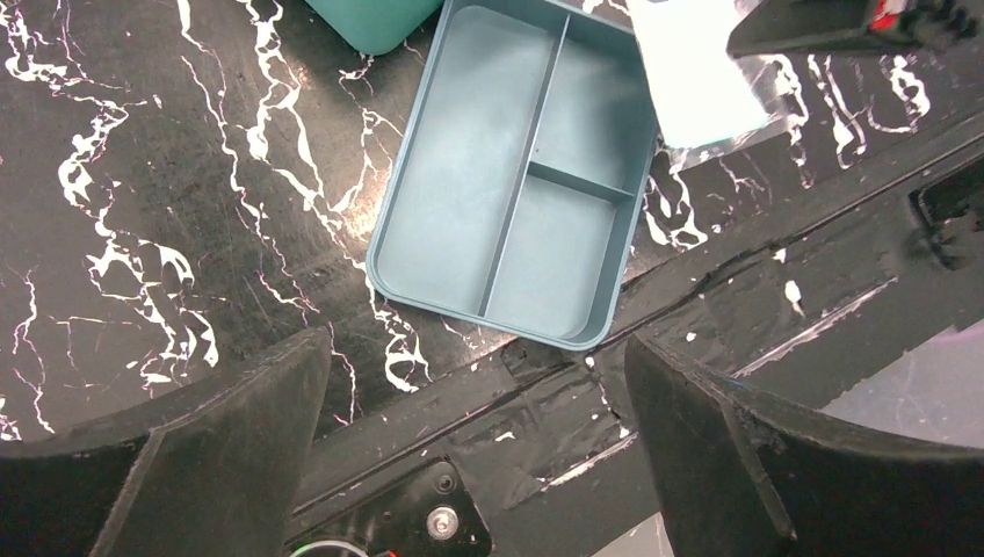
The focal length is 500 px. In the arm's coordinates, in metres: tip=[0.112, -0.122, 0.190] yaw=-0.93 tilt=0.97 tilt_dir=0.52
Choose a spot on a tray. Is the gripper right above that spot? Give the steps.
Tray: at (500, 243)
Spot straight below the gripper: (432, 332)
Gap right in the image ~ 0.044 m
Gap up in the image ~ 0.059 m
Image right, in the arm's axes = (cos(yaw), sin(yaw)) = (cos(-0.93), sin(-0.93)) = (0.598, -0.802)
Image up, in the arm's axes = (-sin(yaw), cos(yaw)) = (0.802, 0.598)
Move = gap right * image right + gap up * image up = 0.044 * (0.598, -0.802) + 0.059 * (0.802, 0.598) = (0.074, 0.000) m
Goal = tip + move = (0.112, -0.122) + (0.074, 0.000) = (0.186, -0.122) m
Distance to move = sqrt(0.074**2 + 0.000**2) = 0.074 m
Lined up (within 0.02 m)? 0.074 >= 0.02, so no
